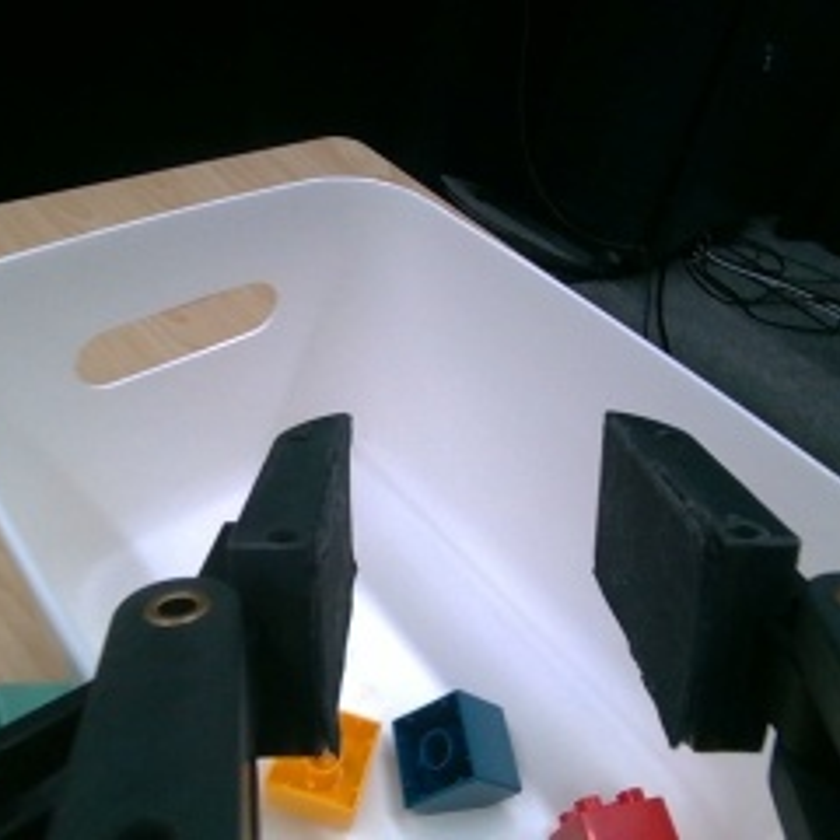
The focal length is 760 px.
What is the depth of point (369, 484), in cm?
37.1
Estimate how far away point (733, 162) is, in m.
1.73
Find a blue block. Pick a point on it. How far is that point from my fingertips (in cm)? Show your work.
Where the fingertips would meet: pixel (471, 464), depth ≈ 11.2 cm
Blue block: pixel (456, 761), depth ≈ 25.9 cm
Ahead = object depth - fingertip depth = 25.9 - 11.2 = 14.7 cm
Right of the fingertips ≈ 0.7 cm
Down from the fingertips ≈ 11.0 cm
Straight-line distance = √(ahead² + right² + down²) = √(14.7² + 0.7² + 11.0²) = 18.4 cm
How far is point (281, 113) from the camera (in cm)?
141.4
